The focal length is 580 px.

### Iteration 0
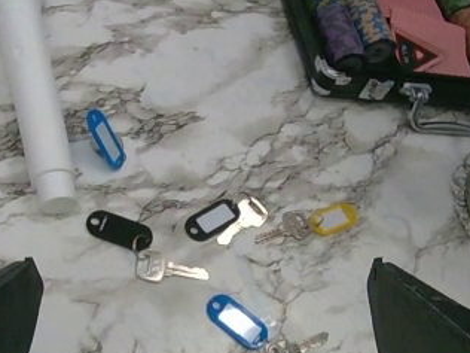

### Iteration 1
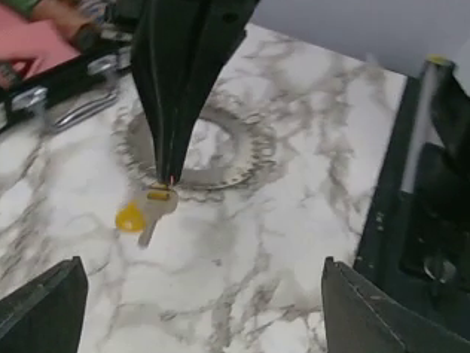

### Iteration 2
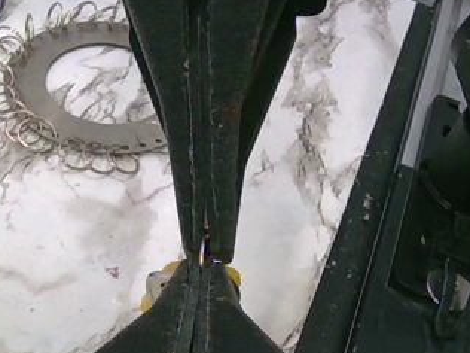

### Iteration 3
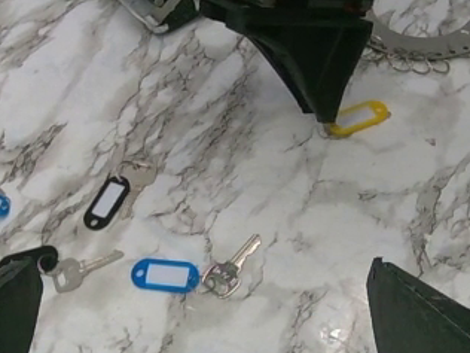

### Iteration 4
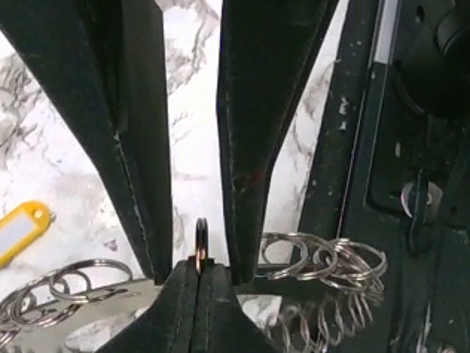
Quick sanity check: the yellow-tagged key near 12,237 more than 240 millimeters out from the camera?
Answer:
Yes
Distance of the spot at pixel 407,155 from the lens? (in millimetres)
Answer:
393 millimeters
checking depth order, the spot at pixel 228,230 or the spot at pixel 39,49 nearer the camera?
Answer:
The spot at pixel 39,49
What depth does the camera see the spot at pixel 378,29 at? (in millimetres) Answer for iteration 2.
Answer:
540 millimeters
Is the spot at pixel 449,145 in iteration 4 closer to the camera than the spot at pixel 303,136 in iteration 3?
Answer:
Yes
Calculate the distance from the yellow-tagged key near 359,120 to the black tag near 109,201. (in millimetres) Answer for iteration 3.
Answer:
204 millimeters
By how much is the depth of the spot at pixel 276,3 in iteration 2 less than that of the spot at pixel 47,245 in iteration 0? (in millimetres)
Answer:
244 millimeters
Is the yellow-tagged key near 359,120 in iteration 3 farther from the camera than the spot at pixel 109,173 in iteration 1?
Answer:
No
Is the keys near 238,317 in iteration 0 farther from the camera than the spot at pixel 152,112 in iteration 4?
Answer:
Yes
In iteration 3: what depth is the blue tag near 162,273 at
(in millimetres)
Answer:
400 millimeters
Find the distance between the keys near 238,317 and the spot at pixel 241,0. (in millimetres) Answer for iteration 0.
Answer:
346 millimeters
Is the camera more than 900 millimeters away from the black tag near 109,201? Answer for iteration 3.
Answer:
No
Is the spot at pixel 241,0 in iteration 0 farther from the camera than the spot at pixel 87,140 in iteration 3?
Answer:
Yes
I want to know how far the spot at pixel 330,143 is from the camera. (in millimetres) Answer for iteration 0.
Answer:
539 millimeters
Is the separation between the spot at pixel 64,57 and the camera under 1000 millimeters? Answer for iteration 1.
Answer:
Yes
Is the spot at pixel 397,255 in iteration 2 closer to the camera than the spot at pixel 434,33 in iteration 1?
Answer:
Yes
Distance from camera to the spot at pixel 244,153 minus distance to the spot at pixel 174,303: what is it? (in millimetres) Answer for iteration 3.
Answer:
69 millimeters
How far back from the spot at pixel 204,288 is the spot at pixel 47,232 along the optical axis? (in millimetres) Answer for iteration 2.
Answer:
204 millimeters
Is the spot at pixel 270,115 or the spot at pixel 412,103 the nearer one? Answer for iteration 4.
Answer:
The spot at pixel 270,115
